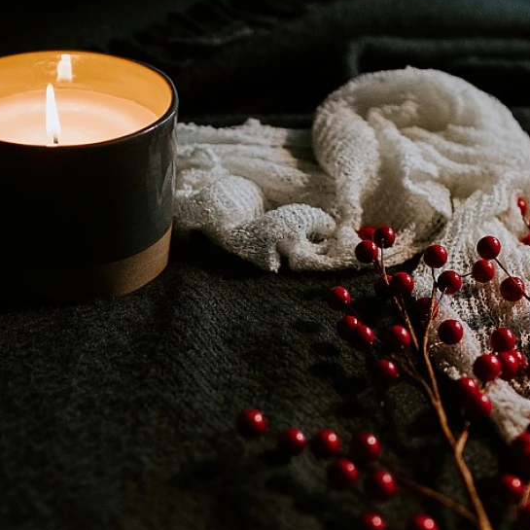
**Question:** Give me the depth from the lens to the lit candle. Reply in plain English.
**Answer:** From the lens, the lit candle is about 41.1 centimeters away.

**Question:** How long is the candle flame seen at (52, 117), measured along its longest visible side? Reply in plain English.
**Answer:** The longest side of the candle flame seen at (52, 117) is approximately 2.3 centimeters.

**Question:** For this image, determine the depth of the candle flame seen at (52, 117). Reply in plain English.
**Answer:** Judging by eye, the candle flame seen at (52, 117) is 45.5 centimeters from the camera.

